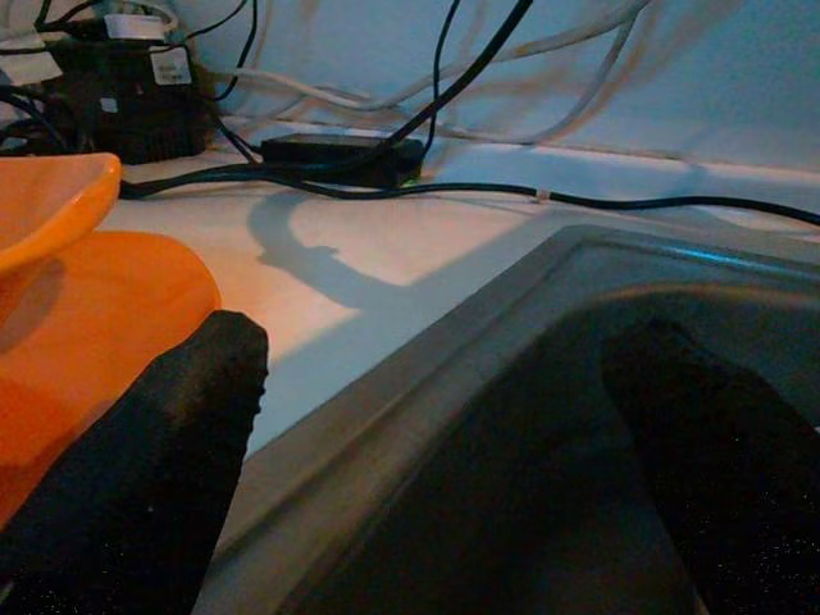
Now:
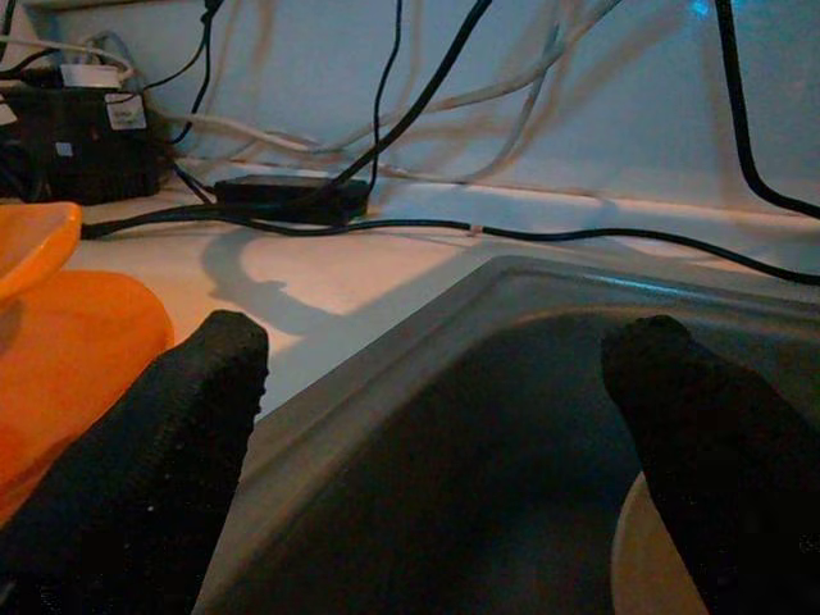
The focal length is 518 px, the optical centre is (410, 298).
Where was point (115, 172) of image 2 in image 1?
[160, 129]
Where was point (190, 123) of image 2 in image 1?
[235, 78]
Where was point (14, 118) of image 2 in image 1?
[60, 72]
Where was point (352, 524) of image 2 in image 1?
[421, 532]
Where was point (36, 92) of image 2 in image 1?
[81, 45]
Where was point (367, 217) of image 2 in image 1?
[421, 180]
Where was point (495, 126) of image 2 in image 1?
[569, 79]
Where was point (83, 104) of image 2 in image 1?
[128, 57]
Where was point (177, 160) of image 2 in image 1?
[223, 119]
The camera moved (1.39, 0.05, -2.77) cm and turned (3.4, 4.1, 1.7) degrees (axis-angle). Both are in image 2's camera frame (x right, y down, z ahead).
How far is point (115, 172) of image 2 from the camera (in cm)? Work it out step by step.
In image 1: (160, 129)
Lens distortion: small
Without the rotation = (160, 129) rotated by (-3.4, -4.1, -1.7) degrees = (113, 165)
Shift in y = 165 - 172 = -7 px, too small to triangulate
Estimated depth ≈ 51.0 cm
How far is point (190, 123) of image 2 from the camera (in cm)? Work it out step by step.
In image 1: (235, 78)
Lens distortion: small
Without the rotation = (235, 78) rotated by (-3.4, -4.1, -1.7) degrees = (191, 114)
Shift in y = 114 - 123 = -9 px, too small to triangulate
Estimated depth ≈ 54.2 cm
